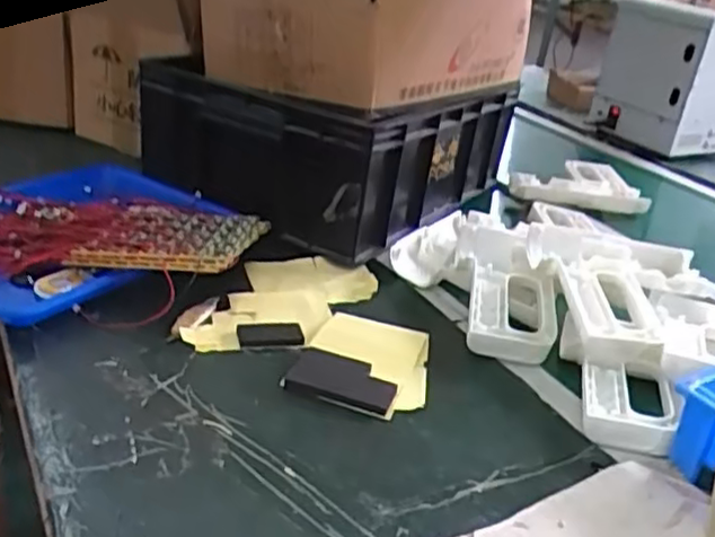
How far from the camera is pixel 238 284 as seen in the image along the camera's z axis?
79.4 cm

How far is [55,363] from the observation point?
25.08 inches

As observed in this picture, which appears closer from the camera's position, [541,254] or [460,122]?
[541,254]

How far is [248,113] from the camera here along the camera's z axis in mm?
904

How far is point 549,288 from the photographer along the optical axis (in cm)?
80.1

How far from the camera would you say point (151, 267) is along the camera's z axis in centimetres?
71.5

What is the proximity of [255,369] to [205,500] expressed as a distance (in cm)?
17.6

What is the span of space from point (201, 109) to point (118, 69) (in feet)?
0.940

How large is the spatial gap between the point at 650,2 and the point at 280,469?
1451 millimetres

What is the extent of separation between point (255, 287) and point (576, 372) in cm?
34.5

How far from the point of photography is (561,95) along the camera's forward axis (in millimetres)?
1917

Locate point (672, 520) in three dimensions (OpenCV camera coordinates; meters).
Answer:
(0.227, 0.181, 0.532)

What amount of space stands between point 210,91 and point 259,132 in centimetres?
8.8

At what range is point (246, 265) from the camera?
853 mm

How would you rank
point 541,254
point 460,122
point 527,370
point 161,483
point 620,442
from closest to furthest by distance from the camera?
point 161,483
point 620,442
point 527,370
point 541,254
point 460,122

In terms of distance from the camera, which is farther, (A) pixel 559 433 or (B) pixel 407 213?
(B) pixel 407 213

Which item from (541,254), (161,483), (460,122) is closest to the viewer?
(161,483)

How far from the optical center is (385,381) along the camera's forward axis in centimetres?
66.1

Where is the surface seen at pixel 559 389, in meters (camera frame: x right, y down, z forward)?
(0.189, 0.113, 0.692)

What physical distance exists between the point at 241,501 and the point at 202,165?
54.9cm

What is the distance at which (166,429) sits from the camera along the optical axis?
0.573 metres

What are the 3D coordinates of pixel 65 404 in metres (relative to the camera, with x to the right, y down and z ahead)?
(-0.232, 0.108, 0.588)

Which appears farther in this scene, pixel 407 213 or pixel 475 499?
pixel 407 213
